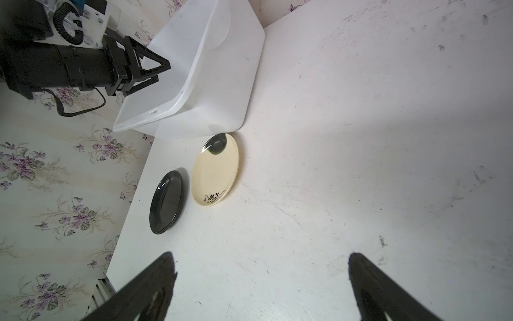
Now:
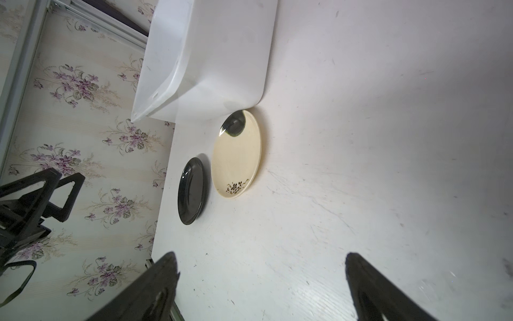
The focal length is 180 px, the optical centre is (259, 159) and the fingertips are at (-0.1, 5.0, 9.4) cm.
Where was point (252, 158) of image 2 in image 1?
[230, 173]
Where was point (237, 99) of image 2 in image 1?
[222, 124]
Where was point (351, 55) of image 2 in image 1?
[307, 106]
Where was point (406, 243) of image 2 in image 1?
[333, 232]
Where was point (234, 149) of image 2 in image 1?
[214, 164]
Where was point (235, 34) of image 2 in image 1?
[227, 76]
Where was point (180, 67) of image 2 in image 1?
[184, 95]
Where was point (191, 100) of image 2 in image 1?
[180, 120]
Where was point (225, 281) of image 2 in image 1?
[194, 284]
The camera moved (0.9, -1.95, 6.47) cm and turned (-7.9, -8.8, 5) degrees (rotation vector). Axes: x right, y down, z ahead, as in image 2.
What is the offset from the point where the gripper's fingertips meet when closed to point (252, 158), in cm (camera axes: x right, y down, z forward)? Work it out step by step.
Same point in image 1: (230, 173)
Lens distortion: small
With the camera's turn undone = (230, 173) rotated by (7.9, 8.8, -5) degrees = (258, 149)
Disparity in y = 149 - 158 = -9 px, too small to triangulate
Depth ≈ 30.6 cm
Right of the camera = (x - centre x) * depth / focal length = (252 - 259) * 30.6 / 180 = -1.2 cm
Down from the camera = (y - centre y) * depth / focal length = (158 - 159) * 30.6 / 180 = -0.2 cm
Offset = (right, down, depth) - fingertips = (-1.2, -0.2, 30.6) - (-0.1, 5.0, 9.4) = (-1.1, -5.2, 21.2) cm
Between the fingers? no
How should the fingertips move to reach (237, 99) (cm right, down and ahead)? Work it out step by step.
Same point in image 1: (222, 124)
Lens distortion: small
With the camera's turn undone = (222, 124) rotated by (7.9, 8.8, -5) degrees = (245, 101)
Disparity in x = 245 - 237 = 8 px, too small to triangulate
Depth ≈ 28.2 cm
Right of the camera ≈ -3.5 cm
Down from the camera ≈ -8.8 cm
Offset = (right, down, depth) - fingertips = (-3.5, -8.8, 28.2) - (-0.1, 5.0, 9.4) = (-3.4, -13.8, 18.8) cm
Between the fingers? no
